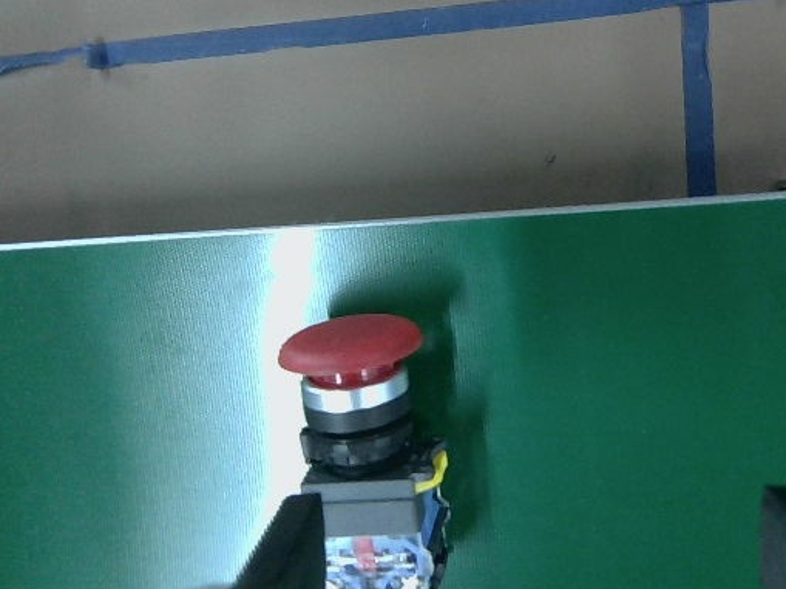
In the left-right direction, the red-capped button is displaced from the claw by 4.7 cm to the left.
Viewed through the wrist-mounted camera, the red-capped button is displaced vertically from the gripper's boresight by 2.6 cm up.
